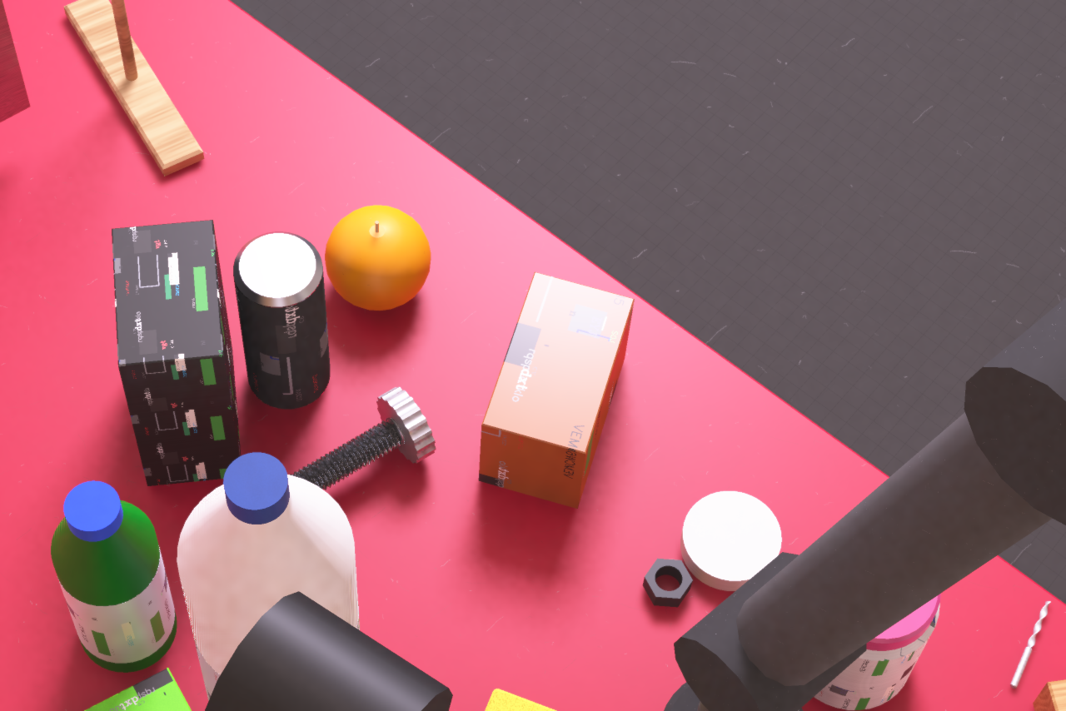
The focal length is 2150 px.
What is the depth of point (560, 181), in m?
2.211
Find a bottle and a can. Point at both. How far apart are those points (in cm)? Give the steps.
Bottle: at (261, 556), depth ≈ 102.1 cm
Can: at (283, 319), depth ≈ 127.1 cm
Gap across the image ≈ 11.9 cm
Depth gap = 127.1 - 102.1 = 25.0 cm
Total distance = √(gap across the image² + depth gap²) = √(11.9² + 25.0²) = 27.7 cm
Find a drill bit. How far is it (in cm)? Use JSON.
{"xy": [1028, 647], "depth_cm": 130.9}
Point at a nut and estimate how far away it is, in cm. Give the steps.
Position in the image: (671, 570)
Edges: (644, 581), (690, 584)
Apparent size = √((690 - 644)² + (584 - 581)²) = 46 px
Real size ≈ 2.8 cm
Distance from the camera = focal length × real size / apparent size = 2150 × 2.8 / 46 = 130.9 cm
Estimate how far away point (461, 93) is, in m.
2.262
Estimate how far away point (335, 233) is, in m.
1.379
